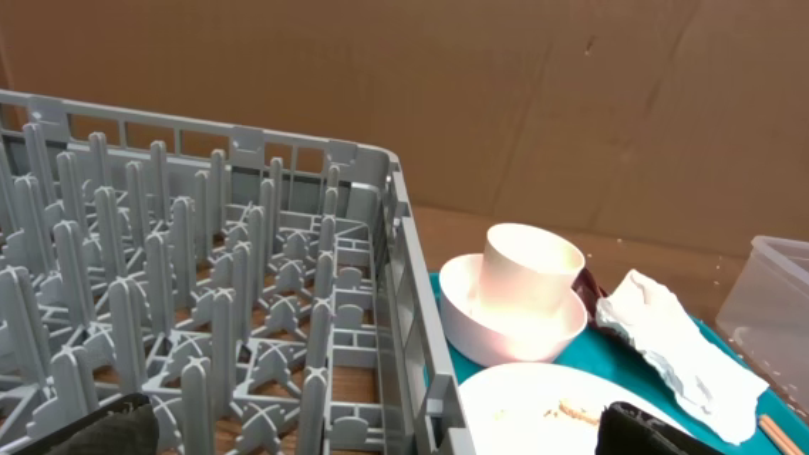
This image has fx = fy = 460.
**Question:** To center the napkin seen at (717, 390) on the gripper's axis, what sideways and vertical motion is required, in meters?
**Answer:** In the gripper frame, pointing the fingers straight at the napkin seen at (717, 390) calls for a shift of 0.261 m right and 0.175 m down.

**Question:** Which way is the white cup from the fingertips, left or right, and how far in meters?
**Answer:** That's 0.108 m right.

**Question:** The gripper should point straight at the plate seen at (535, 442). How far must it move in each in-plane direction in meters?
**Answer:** Move the gripper 0.101 m right and 0.165 m down.

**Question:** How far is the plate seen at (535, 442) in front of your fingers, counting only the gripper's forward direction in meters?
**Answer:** Approx. 0.142 m.

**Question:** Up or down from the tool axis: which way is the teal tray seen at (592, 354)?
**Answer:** In the end effector's frame, the vertical direction toward the teal tray seen at (592, 354) is down.

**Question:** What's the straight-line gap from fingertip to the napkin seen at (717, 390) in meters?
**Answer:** My estimate: 0.373 m.

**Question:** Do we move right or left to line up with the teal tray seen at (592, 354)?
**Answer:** Hmm, right.

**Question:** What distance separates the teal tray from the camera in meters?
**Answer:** I'd say 0.396 m.

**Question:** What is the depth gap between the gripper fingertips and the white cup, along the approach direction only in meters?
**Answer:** 0.219 m along the approach axis.

